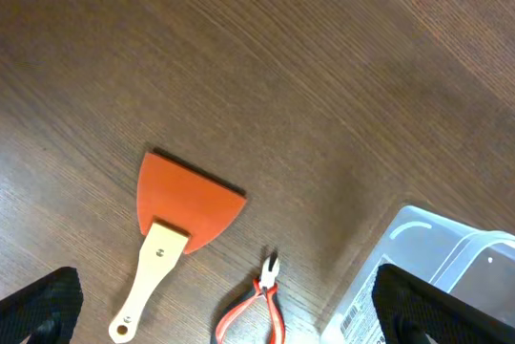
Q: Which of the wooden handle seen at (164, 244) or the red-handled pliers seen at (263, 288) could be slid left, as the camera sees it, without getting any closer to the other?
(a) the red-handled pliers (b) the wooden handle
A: b
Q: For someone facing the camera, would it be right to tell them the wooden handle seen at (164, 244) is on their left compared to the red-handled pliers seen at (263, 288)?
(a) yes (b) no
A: b
